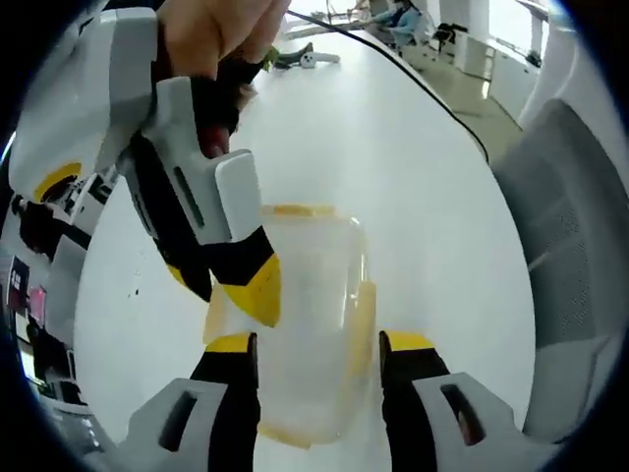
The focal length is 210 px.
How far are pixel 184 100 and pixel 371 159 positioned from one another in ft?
0.861

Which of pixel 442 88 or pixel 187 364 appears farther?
pixel 442 88

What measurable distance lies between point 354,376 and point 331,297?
83mm

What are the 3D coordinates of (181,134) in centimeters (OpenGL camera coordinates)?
(-4.6, 3.4, -5.2)

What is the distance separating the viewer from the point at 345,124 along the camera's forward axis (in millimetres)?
323

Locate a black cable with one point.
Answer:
(423, 87)

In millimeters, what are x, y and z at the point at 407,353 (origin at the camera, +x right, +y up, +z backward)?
(38, -50, -74)

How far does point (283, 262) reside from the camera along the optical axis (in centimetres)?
23.0

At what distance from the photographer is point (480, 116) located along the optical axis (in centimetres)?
147.0

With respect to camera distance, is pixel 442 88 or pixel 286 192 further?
pixel 442 88

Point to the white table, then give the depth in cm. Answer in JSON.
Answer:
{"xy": [423, 197], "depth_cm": 23.0}

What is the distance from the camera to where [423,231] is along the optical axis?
211 mm

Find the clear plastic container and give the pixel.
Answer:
(314, 285)

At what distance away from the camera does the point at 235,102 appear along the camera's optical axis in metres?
0.072

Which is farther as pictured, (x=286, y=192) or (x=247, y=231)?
(x=286, y=192)

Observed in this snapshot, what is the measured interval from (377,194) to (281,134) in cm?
22.2

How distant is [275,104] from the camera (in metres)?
0.420

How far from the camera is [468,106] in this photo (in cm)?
155.3

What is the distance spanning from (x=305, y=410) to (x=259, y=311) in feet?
0.469

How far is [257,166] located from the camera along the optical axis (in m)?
0.317
